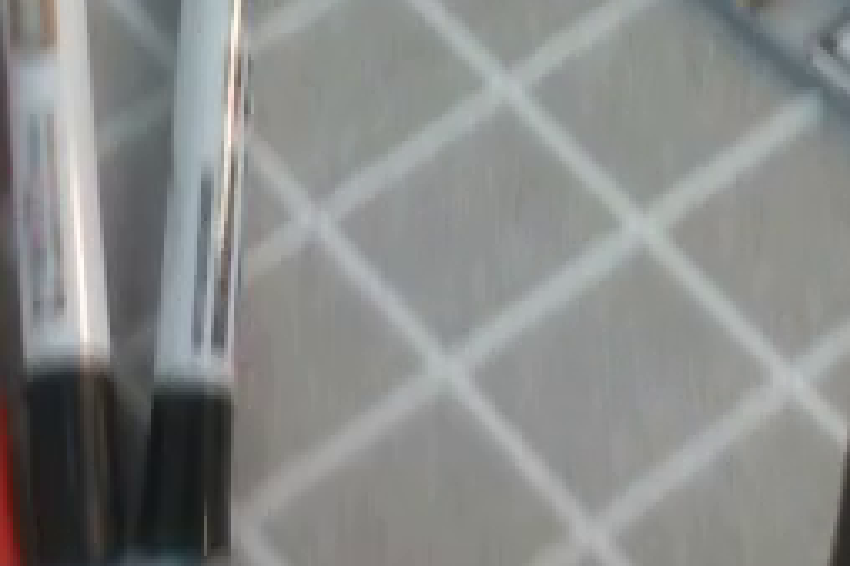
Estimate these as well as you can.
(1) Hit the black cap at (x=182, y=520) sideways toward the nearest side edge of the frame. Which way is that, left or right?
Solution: left
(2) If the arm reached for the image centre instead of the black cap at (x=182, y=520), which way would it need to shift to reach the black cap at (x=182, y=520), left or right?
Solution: left
